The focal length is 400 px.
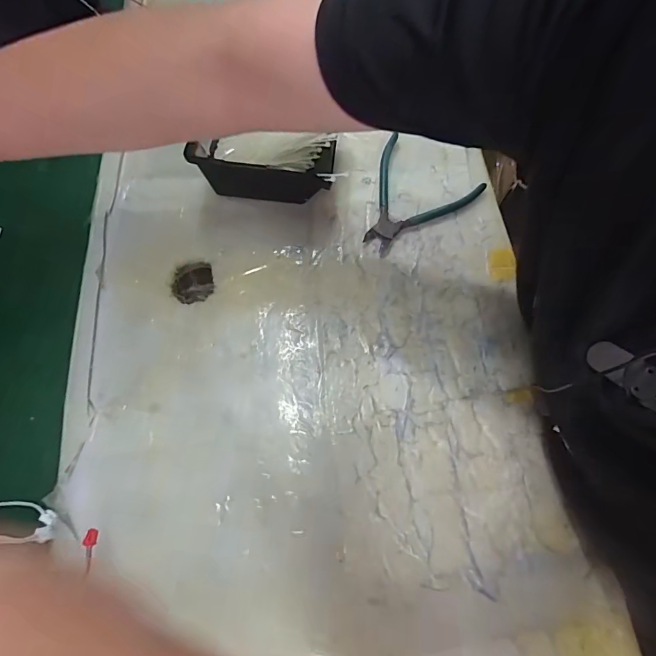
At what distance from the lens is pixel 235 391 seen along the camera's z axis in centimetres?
34.9

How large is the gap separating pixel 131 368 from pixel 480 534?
0.319 metres

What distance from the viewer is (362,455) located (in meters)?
0.334

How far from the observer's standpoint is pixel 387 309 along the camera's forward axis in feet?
1.251

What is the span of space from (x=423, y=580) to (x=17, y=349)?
0.402 metres

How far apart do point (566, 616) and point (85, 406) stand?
1.339 feet

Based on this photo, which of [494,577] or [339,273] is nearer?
[494,577]

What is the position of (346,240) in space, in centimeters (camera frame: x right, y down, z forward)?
(2.0, -9.1, 41.0)

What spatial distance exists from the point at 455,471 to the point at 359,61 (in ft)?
0.987

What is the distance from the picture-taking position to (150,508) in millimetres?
316

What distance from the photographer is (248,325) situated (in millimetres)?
371

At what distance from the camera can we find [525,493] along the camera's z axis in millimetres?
324

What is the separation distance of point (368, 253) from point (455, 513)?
247 mm

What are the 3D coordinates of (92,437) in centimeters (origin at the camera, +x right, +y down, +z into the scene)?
(-18.9, 8.8, 33.0)

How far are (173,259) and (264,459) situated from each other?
0.210 metres

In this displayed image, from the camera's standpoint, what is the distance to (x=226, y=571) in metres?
0.303

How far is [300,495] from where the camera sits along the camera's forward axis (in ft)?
1.062

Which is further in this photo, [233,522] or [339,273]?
[339,273]

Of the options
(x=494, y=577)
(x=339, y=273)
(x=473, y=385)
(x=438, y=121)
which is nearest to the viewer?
(x=438, y=121)

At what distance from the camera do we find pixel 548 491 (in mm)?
325

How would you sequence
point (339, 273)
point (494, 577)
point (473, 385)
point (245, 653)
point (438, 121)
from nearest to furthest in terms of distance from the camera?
point (438, 121), point (245, 653), point (494, 577), point (473, 385), point (339, 273)

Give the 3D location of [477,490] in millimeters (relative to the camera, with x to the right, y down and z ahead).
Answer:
(123, 132, 325)
